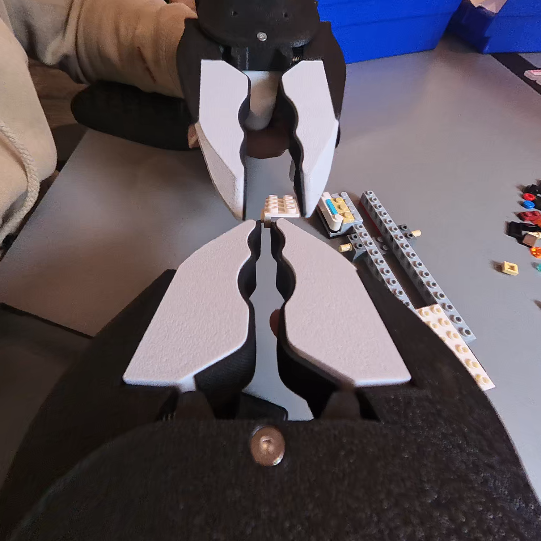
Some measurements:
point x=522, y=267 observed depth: 21.6 centimetres
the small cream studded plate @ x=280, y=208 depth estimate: 13.8 centimetres
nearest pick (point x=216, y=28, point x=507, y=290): Point x=216, y=28
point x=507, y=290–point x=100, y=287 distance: 27.8 centimetres
